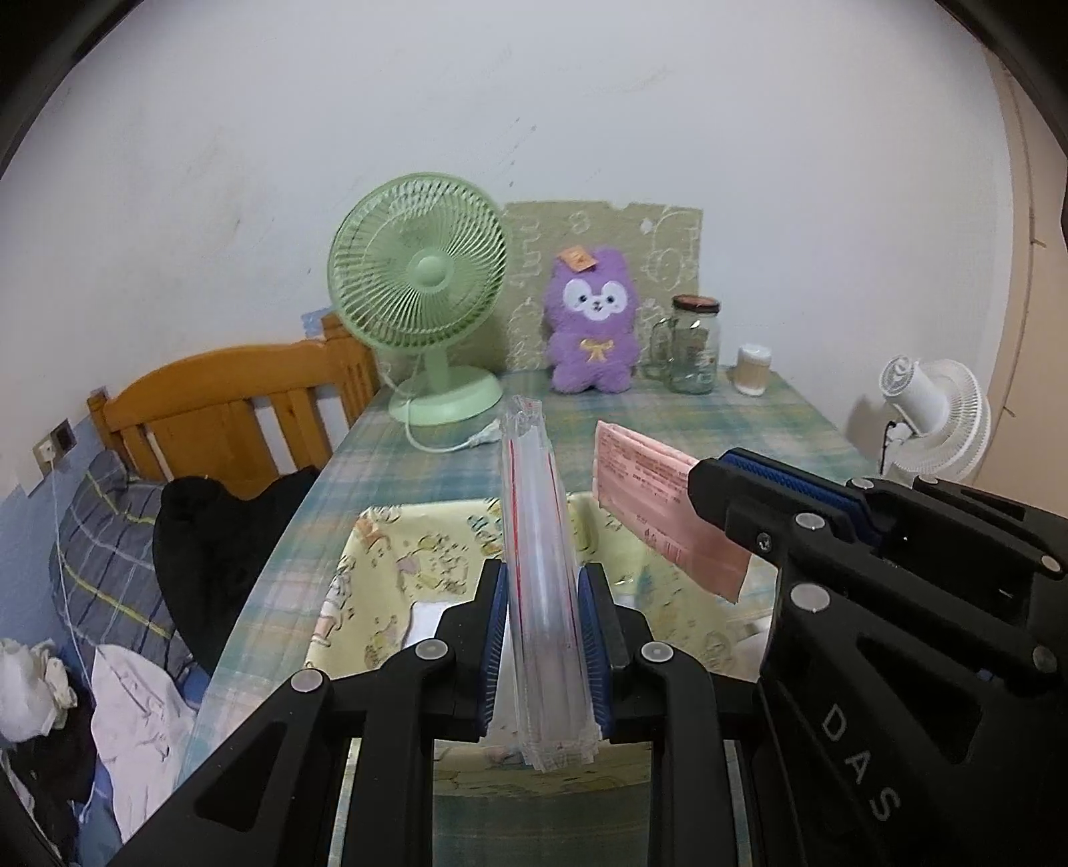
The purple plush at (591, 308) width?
The purple plush at (591, 308): about 129 mm.
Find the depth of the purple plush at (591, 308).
Somewhere near 549 mm.
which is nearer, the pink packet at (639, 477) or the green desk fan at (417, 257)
The closer one is the pink packet.
